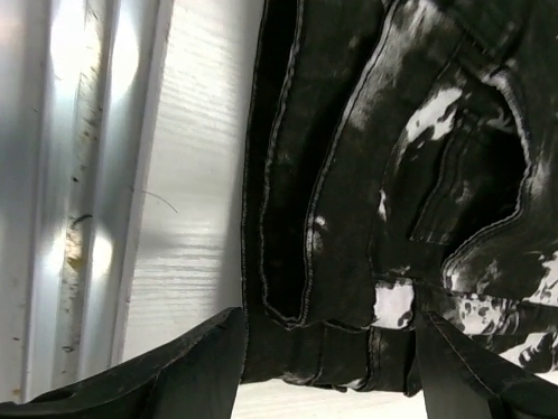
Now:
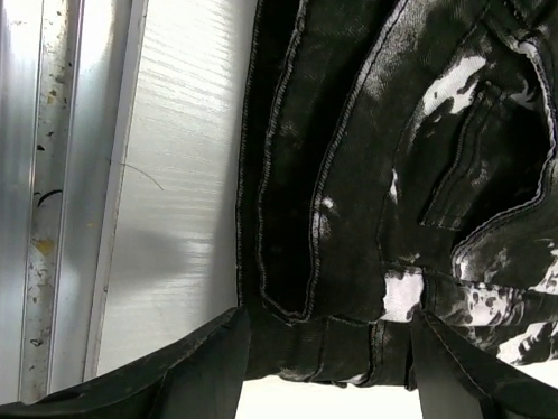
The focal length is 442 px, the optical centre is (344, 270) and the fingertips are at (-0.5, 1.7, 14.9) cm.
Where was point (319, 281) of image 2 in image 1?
[312, 289]
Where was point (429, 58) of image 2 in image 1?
[408, 93]
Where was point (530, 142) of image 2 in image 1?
[510, 163]
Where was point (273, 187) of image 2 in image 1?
[273, 209]
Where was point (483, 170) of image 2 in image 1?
[465, 189]
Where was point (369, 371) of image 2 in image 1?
[367, 376]
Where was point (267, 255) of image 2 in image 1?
[268, 268]
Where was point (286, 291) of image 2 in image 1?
[285, 300]
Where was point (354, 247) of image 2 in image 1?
[345, 259]
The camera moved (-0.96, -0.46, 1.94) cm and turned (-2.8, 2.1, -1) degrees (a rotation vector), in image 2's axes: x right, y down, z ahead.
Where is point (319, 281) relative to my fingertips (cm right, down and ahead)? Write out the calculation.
Same point in image 1: (312, 289)
Lens distortion: small
With the camera's turn undone = (312, 289) rotated by (2.8, -2.1, 1) degrees = (296, 267)
Shift in x = 296 - 319 = -23 px
Pixels from centre = 296 - 344 = -48 px
Depth = (focal length × move right - pixels from centre × move ahead) / shift = (442 × (-0.96) - (-48) × 1.94) / (-23) = (-424.32 - (-93.12)) / (-23) = -331.2 / (-23) = 14.4 cm
Right of the camera = (x - centre x) × depth / focal length = (319 - 344) × 14.4 / 442 = -0.8 cm
Down from the camera = (y - centre y) × depth / focal length = (281 - 270) × 14.4 / 442 = 0.4 cm
Offset = (right, down, depth) - fingertips = (-0.8, 0.4, 14.4) - (-0.5, 1.7, 14.9) = (-0.3, -1.3, -0.5) cm
Is that point where the fingertips would close? maybe
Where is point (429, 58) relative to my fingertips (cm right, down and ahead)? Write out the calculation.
Same point in image 1: (408, 93)
Lens distortion: small
With the camera's turn undone = (408, 93) rotated by (2.8, -2.1, 1) degrees = (396, 69)
Shift in x = 396 - 429 = -33 px
Pixels from centre = 396 - 344 = 52 px
Depth = (focal length × move right - pixels from centre × move ahead) / shift = (442 × (-0.96) - 52 × 1.94) / (-33) = (-424.32 - 100.88) / (-33) = -525.2 / (-33) = 15.9 cm
Right of the camera = (x - centre x) × depth / focal length = (429 - 344) × 15.9 / 442 = 3.1 cm
Down from the camera = (y - centre y) × depth / focal length = (58 - 270) × 15.9 / 442 = -7.6 cm
Offset = (right, down, depth) - fingertips = (3.1, -7.6, 15.9) - (-0.5, 1.7, 14.9) = (3.6, -9.3, 1.0) cm
Is that point where the fingertips would close? no
